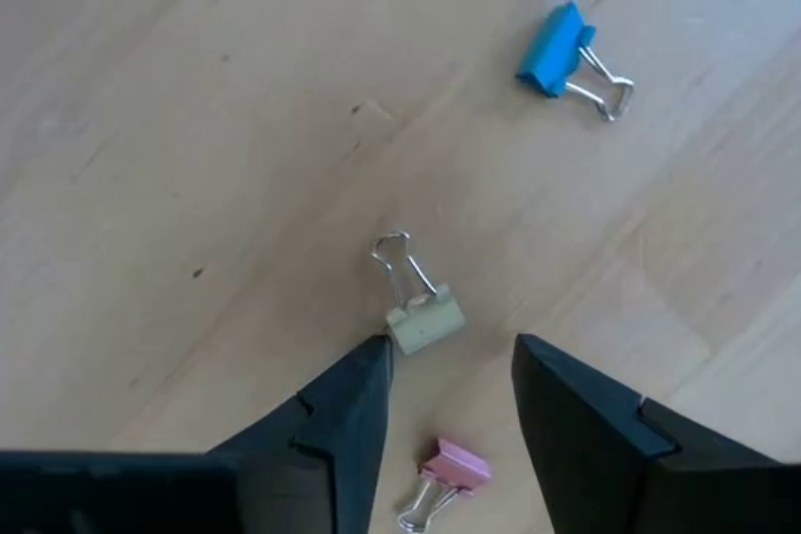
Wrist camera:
Sliding a ruler held flat across the picture from its bottom edge upward, which of the pink clip at <451, 473> or the small beige binder clip at <423, 315> does the ruler reach first? Format: JSON
Answer:
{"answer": "the pink clip"}
In Hebrew reading order, which of the blue clip at <561, 54> or the small beige binder clip at <423, 315> would be read last? Format: JSON
Answer:
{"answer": "the small beige binder clip"}
If the blue clip at <561, 54> started tipping sideways toward the small beige binder clip at <423, 315>, which side of the blue clip at <561, 54>, right or left as the camera sees it, would need a brace? Format: JSON
Answer:
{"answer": "left"}
If rows were numbered upward starting from the bottom edge, which of the small beige binder clip at <423, 315> or the pink clip at <451, 473> would be in a lower-numbered row? Format: JSON
Answer:
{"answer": "the pink clip"}
